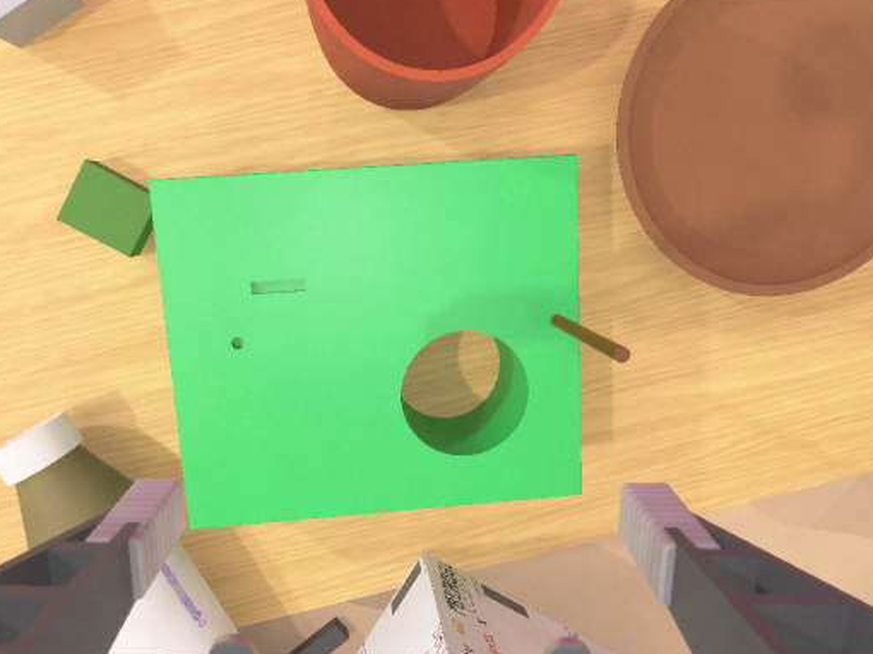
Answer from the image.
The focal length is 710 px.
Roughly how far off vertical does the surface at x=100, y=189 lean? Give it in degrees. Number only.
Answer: 90
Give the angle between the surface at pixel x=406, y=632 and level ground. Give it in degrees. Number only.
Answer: 90
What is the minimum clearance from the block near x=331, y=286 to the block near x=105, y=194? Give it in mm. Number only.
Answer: 5
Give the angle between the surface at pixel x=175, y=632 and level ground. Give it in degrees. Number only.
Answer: 37
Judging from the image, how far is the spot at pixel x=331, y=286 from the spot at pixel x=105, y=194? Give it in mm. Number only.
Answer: 94
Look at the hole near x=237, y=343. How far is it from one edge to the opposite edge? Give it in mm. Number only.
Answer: 4
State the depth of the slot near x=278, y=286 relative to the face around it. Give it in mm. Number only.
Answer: 3
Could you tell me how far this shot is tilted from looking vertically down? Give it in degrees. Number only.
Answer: 12
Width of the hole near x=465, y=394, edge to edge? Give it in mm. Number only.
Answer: 46
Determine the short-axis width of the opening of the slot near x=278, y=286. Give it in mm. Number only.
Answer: 4
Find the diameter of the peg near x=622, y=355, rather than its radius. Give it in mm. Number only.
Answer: 4
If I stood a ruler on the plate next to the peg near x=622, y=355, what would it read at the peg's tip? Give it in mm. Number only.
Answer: 58
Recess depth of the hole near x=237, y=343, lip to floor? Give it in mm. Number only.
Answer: 4
